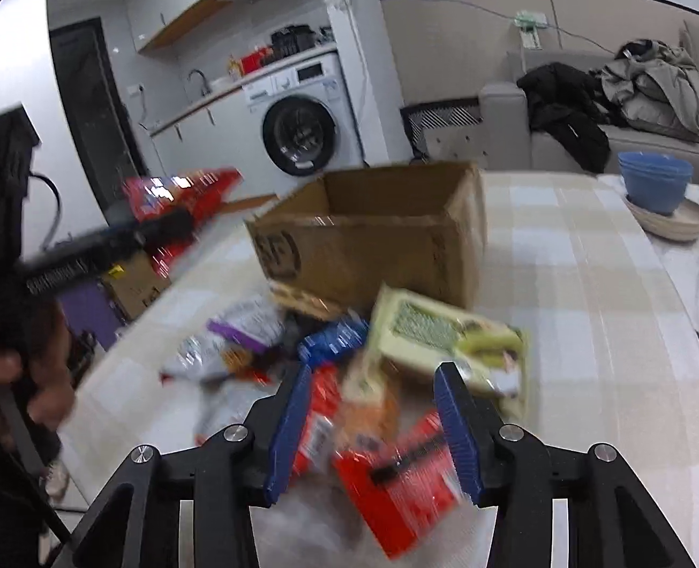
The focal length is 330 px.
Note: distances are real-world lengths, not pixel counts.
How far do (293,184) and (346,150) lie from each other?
1.706ft

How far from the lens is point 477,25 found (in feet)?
5.156

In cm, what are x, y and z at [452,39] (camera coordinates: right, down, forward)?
(67.7, -170.0, 171.9)

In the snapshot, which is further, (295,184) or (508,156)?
(295,184)

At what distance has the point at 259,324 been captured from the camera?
29.6 cm

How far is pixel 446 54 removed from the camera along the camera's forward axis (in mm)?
1810

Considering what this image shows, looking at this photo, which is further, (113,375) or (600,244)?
(113,375)

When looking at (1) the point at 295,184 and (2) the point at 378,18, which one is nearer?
(2) the point at 378,18

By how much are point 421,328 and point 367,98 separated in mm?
2003

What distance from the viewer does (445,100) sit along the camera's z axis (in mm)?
2032

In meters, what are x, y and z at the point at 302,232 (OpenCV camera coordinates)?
(-0.044, -0.048, 0.302)

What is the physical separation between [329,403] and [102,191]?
4.071 metres

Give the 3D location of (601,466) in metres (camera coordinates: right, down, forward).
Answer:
(0.060, 0.044, 0.052)

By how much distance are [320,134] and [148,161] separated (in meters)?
1.823

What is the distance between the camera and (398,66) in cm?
202.5

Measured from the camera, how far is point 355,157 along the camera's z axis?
2109 mm

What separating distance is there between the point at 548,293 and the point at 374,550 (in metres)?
0.288

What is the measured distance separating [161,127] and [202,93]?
0.548 meters

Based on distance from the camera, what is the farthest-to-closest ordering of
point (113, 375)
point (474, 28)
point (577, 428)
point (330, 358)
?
point (474, 28) > point (113, 375) > point (330, 358) > point (577, 428)

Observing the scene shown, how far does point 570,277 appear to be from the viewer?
307mm

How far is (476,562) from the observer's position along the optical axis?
0.132m

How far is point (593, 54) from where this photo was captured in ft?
3.933

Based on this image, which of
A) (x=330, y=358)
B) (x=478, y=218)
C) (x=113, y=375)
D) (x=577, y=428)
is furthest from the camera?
(x=113, y=375)
